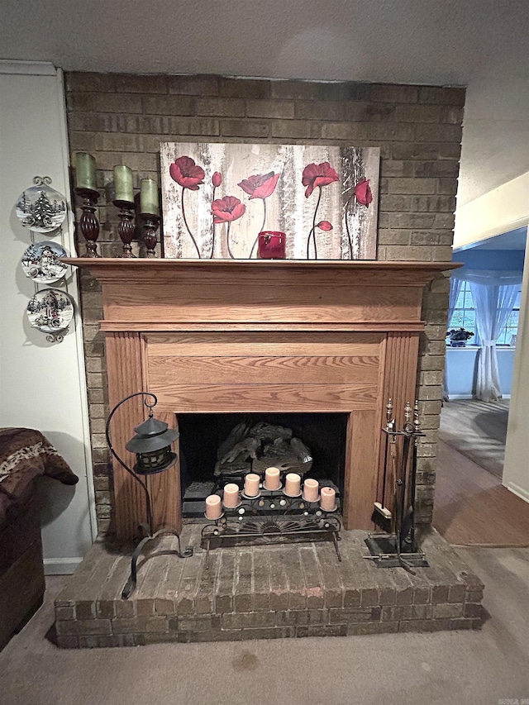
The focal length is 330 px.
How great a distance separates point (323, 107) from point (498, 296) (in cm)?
500

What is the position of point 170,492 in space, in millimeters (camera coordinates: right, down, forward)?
(-486, 724, 1716)

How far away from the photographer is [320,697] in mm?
1193

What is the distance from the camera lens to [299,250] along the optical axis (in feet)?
5.47

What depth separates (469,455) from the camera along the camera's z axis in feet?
10.7

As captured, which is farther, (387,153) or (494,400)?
(494,400)

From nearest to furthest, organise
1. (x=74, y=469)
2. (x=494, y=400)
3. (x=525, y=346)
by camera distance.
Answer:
(x=74, y=469) < (x=525, y=346) < (x=494, y=400)

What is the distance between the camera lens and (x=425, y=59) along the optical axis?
1475 mm

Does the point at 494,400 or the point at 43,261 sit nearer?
the point at 43,261

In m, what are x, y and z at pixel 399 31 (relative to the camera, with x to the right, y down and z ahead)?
(0.55, -1.30, 1.34)

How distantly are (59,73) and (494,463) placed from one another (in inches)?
165

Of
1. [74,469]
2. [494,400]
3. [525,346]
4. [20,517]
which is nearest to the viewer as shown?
[20,517]

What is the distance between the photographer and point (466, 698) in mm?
1190

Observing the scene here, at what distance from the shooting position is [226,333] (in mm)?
1629

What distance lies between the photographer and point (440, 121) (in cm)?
165

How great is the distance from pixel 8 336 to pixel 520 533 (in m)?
3.19

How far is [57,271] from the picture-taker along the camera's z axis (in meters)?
1.60

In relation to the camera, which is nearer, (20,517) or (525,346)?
(20,517)

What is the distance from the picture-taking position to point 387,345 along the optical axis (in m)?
1.66

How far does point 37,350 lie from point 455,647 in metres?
2.31

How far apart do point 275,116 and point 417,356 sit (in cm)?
139

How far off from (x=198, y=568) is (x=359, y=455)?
36.9 inches

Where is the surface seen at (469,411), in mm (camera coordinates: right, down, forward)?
(2916, 837, 4719)
